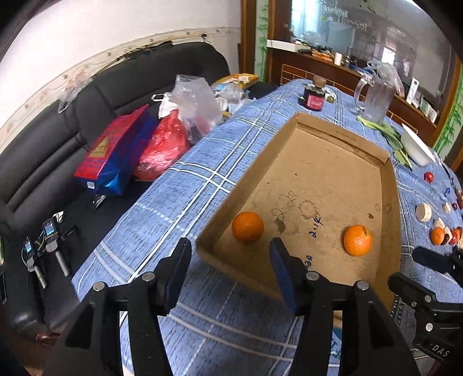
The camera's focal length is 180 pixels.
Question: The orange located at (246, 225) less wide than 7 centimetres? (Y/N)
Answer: Y

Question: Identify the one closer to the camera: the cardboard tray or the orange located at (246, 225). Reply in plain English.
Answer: Looks like the orange.

